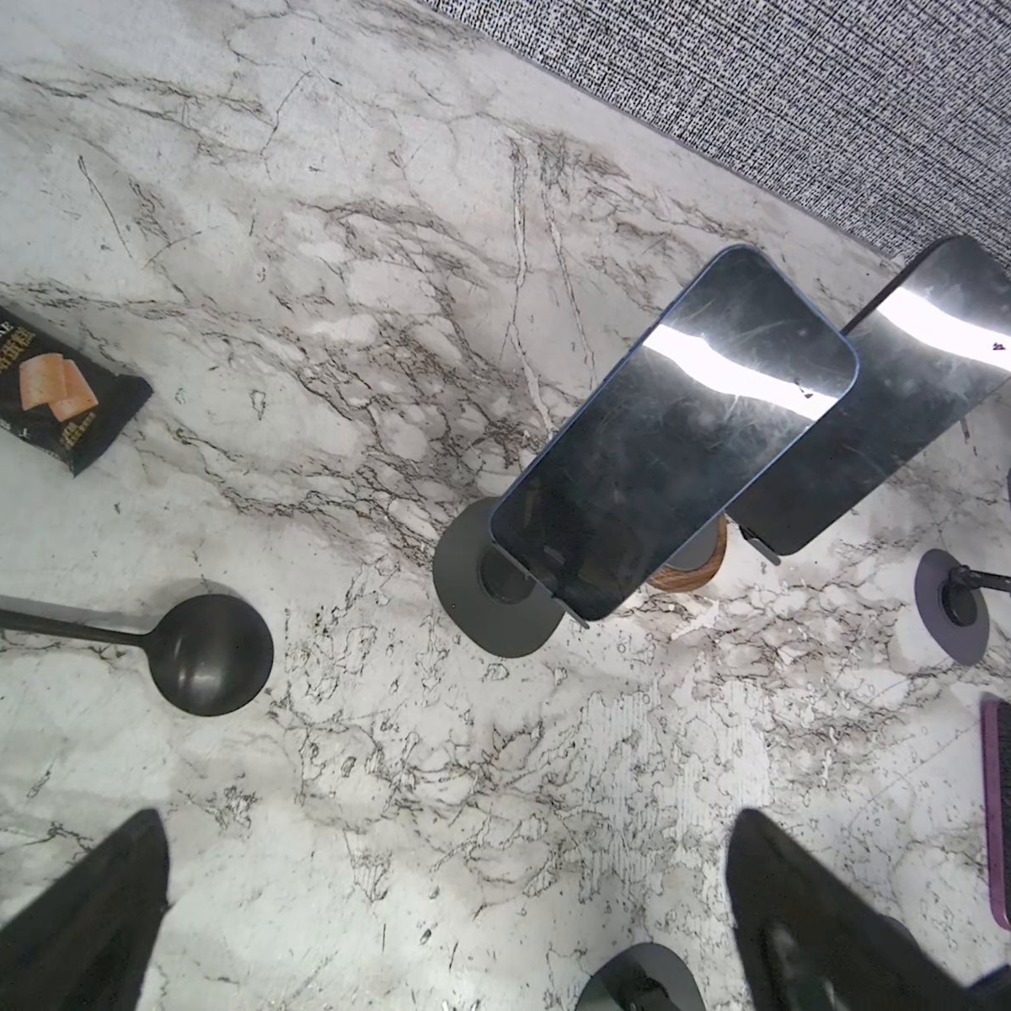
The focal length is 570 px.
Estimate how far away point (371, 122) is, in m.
0.37
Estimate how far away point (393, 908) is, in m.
0.25
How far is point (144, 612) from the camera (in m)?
0.25
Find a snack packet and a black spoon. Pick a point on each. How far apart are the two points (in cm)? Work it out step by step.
Snack packet: at (2, 366), depth: about 23.8 cm
Black spoon: at (210, 644), depth: about 23.8 cm
Offset in the image plane: about 14.0 cm
Depth offset = 23.8 - 23.8 = 0.0 cm
Total distance = sqrt(offset in the image plane^2 + depth offset^2) = sqrt(14.0^2 + 0.0^2) = 14.0 cm
